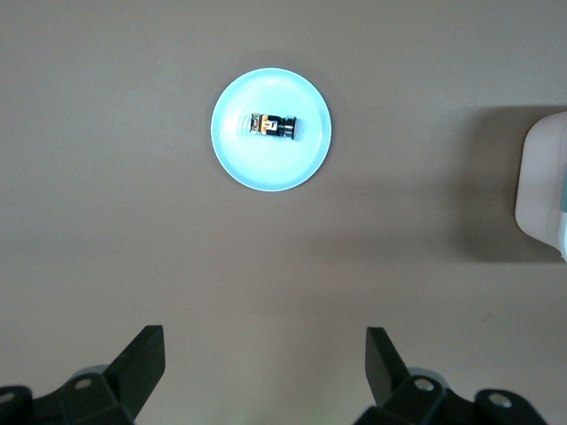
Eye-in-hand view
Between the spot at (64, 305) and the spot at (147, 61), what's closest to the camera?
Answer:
spot at (147, 61)
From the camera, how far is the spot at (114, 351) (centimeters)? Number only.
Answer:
62.6
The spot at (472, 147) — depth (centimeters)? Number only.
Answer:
54.9
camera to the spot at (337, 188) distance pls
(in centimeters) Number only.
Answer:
56.4
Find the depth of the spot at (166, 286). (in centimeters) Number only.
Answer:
60.0
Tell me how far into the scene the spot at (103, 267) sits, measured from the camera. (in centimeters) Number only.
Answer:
59.5
